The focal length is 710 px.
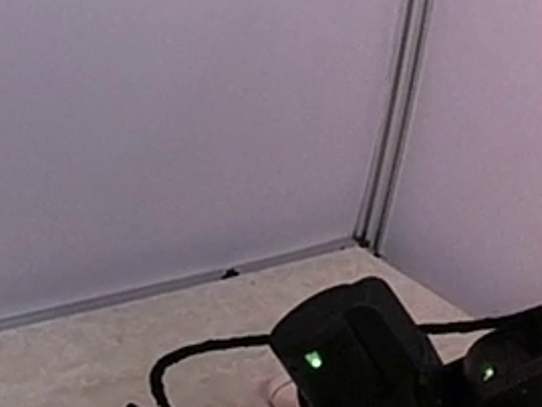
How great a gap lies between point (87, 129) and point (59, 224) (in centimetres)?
10.0

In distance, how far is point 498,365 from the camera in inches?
12.89

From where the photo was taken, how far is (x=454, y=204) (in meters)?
0.917

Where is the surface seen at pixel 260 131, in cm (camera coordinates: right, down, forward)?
(-1.1, -8.2, 81.9)

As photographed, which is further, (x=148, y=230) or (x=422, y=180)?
(x=422, y=180)

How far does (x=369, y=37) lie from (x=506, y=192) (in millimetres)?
257

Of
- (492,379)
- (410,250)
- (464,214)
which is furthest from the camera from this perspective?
(410,250)

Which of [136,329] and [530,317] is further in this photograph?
[136,329]

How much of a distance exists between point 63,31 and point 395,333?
41.8cm

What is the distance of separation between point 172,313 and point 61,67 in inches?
10.81

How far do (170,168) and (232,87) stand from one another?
0.111 metres

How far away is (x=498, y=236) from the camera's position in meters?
0.871

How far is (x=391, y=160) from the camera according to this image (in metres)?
0.973

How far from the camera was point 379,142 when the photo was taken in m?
0.973

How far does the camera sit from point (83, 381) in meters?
0.595

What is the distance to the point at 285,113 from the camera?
0.836 meters

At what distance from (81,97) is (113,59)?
0.158 feet

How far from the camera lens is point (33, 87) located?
612mm

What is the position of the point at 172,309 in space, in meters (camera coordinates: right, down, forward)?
(-0.103, 0.111, 0.736)

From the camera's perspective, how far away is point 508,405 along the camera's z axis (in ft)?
1.102

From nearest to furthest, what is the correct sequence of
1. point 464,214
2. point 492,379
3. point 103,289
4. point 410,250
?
point 492,379 → point 103,289 → point 464,214 → point 410,250

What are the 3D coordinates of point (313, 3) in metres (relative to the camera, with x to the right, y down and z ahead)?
(0.052, -0.229, 0.798)

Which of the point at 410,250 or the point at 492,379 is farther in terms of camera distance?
the point at 410,250
